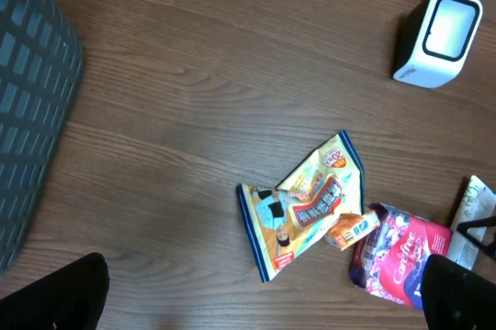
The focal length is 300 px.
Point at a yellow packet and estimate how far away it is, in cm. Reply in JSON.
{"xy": [290, 212], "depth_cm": 41.9}
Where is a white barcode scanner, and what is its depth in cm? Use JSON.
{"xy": [439, 27], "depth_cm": 43.4}
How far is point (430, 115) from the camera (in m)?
0.517
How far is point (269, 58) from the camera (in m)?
0.472
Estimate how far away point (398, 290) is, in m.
0.434
